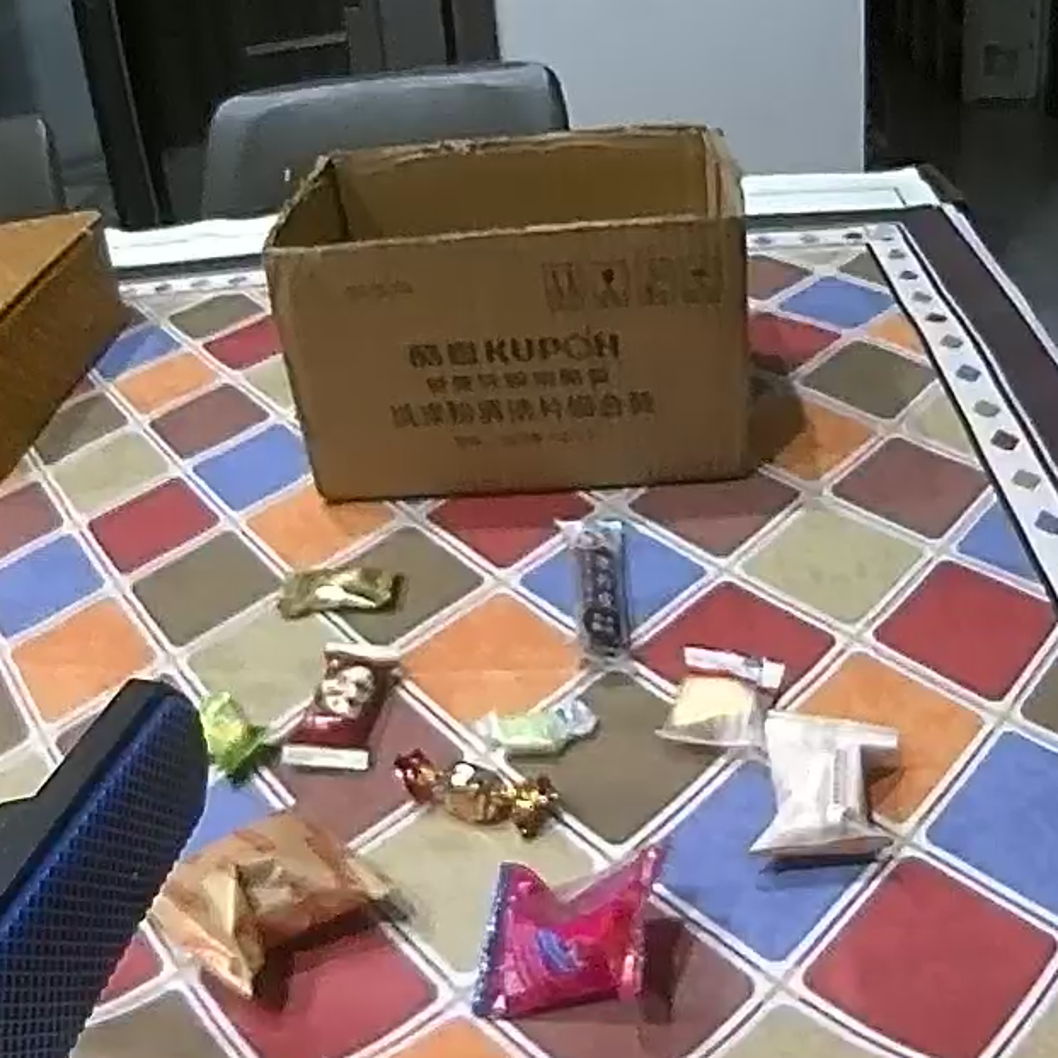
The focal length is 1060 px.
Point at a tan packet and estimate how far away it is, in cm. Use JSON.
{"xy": [268, 897], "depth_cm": 30.8}
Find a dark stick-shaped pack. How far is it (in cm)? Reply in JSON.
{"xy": [600, 583], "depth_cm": 46.4}
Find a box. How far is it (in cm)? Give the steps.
Pixel: (513, 324)
Endpoints: (277, 329), (746, 299)
Apparent size = √((746 − 277)² + (329 − 299)²) = 470 px
Actual size ≈ 22.9 cm
Distance = focal length × actual size / apparent size = 1060 × 22.9 / 470 = 51.6 cm
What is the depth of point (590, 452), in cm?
53.9
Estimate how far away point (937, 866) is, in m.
0.34
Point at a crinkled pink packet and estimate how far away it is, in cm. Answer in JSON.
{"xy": [573, 937], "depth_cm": 29.0}
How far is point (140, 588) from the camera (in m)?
0.50
